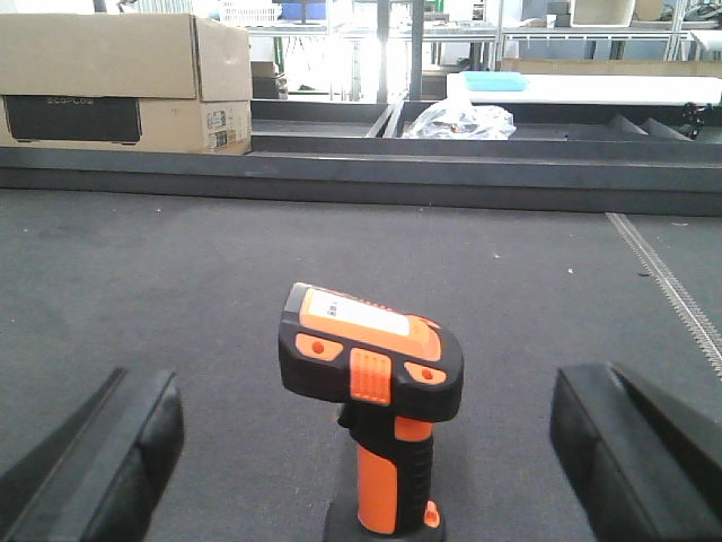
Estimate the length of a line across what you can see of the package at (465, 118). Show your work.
True size ≈ 27.6 cm
Edge pixels: (418, 118), (513, 120)
Apparent size = √((513 - 418)² + (120 - 118)²) = 95 px
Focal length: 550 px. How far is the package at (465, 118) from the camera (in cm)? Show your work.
Distance from the camera = focal length · true size / apparent size = 550 · 27.6 / 95 = 159.8 cm
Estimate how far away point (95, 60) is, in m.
0.933
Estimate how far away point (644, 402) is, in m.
0.091
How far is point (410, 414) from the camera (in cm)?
29.1
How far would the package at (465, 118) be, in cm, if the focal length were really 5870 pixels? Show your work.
Distance from the camera = focal length · true size / apparent size = 5870 · 27.6 / 95 = 1705.4 cm
